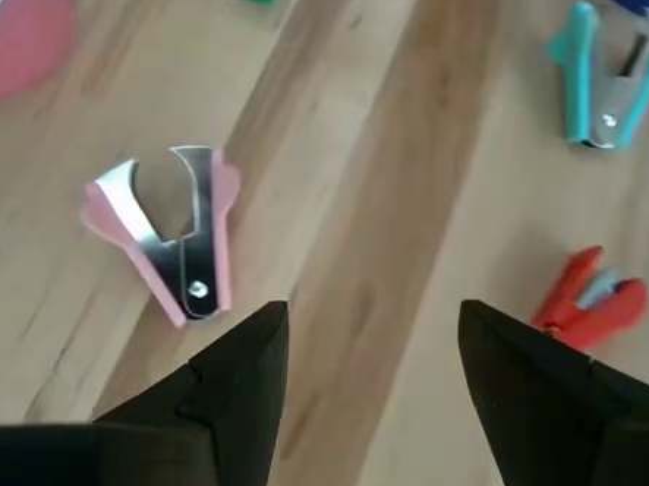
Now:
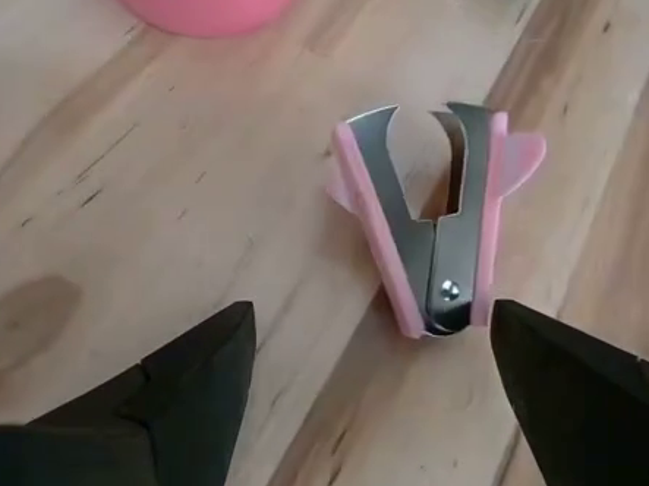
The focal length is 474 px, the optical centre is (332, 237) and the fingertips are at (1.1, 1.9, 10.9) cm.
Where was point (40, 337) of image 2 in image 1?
out of view
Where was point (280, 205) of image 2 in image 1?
[73, 235]
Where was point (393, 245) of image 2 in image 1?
[148, 262]
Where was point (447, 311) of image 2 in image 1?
[198, 302]
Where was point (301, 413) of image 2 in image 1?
[99, 389]
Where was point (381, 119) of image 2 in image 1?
[126, 170]
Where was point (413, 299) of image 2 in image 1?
[172, 298]
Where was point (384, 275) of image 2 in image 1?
[148, 284]
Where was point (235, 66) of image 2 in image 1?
[25, 118]
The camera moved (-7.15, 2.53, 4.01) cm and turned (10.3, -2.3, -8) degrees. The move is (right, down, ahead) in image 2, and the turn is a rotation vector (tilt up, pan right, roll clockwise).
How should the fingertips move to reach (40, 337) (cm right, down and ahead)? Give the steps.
Same point in image 1: out of view, so can't triangulate
Depth ~ 10.8 cm
Right of the camera = (x - centre x) * depth / focal length = (40 - 332) * 10.8 / 474 = -6.7 cm
Down from the camera = (y - centre y) * depth / focal length = (337 - 237) * 10.8 / 474 = 2.3 cm
Offset = (right, down, depth) - fingertips = (-6.7, 2.3, 10.8) - (1.1, 1.9, 10.9) = (-7.8, 0.4, -0.1) cm
Between the fingers? no
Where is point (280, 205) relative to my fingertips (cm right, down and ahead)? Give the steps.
Same point in image 1: (73, 235)
Lens distortion: small
Without the rotation = (73, 235) rotated by (-10.3, 2.3, 8) degrees = (92, 285)
Shift in x = 92 - 280 = -188 px
Pixels from centre = 92 - 332 = -240 px
Depth = (focal length * move right - pixels from centre * move ahead) / shift = (474 * (-7.15) - (-240) * 4.01) / (-188) = (-3389.1 - (-962.4)) / (-188) = -2426.7 / (-188) = 12.9 cm
Right of the camera = (x - centre x) * depth / focal length = (280 - 332) * 12.9 / 474 = -1.4 cm
Down from the camera = (y - centre y) * depth / focal length = (205 - 237) * 12.9 / 474 = -0.9 cm
Offset = (right, down, depth) - fingertips = (-1.4, -0.9, 12.9) - (1.1, 1.9, 10.9) = (-2.5, -2.8, 2.0) cm
Between the fingers? no
